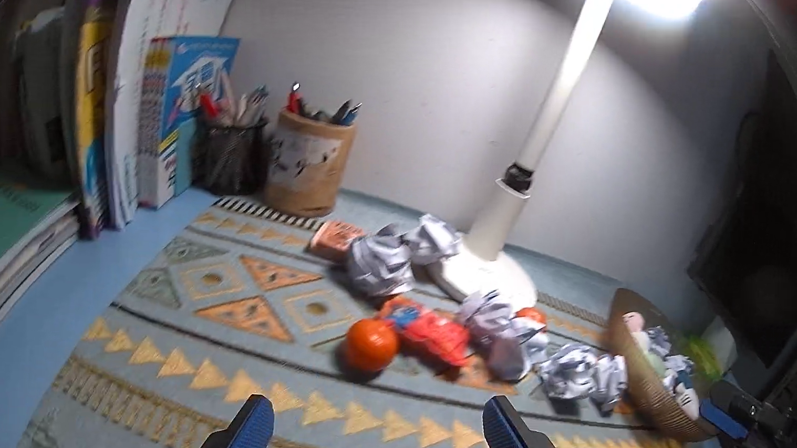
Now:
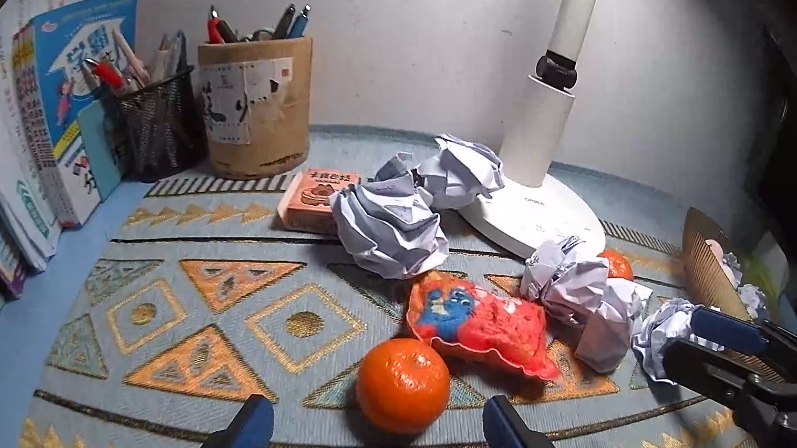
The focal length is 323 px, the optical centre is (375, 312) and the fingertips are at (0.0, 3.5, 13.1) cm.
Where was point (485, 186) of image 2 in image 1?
[444, 252]
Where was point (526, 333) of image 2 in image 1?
[449, 337]
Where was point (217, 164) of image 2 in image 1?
[270, 199]
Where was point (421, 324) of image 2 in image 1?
[386, 319]
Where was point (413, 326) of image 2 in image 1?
[382, 318]
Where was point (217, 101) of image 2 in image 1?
[284, 156]
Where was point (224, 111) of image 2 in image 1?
[287, 165]
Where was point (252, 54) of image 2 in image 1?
[317, 132]
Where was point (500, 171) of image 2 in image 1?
[458, 244]
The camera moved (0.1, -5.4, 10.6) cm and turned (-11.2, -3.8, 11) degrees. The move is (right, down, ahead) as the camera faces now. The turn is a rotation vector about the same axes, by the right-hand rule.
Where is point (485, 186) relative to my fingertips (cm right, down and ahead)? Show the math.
In image 1: (444, 252)
Lens distortion: too large to triangulate
Estimated depth ≈ 18.4 cm
Right of the camera ≈ 6.9 cm
Down from the camera ≈ -7.9 cm
From the fingertips = (right, down, depth) - fingertips = (6.9, -7.9, 18.4) - (0.0, 3.5, 13.1) = (6.9, -11.4, 5.3) cm
Would the fingertips close on that exact spot? no
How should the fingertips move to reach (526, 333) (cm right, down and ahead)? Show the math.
In image 1: (449, 337)
Lens distortion: small
Without the rotation = (449, 337) rotated by (11.2, 3.8, -11) degrees = (470, 257)
Parallax in y = 257 - 333 = -76 px
Pixels from centre = 257 - 312 = -55 px
Depth = (focal length * move down - pixels from centre * move ahead) / parallax = (323 * (-5.4) - (-55) * 10.6) / (-76) = (-1744.2 - (-583)) / (-76) = -1161.2 / (-76) = 15.3 cm
Right of the camera ≈ 7.8 cm
Down from the camera ≈ 1.1 cm
From the fingertips = (right, down, depth) - fingertips = (7.8, 1.1, 15.3) - (0.0, 3.5, 13.1) = (7.8, -2.4, 2.2) cm
Would the fingertips close on that exact spot? no
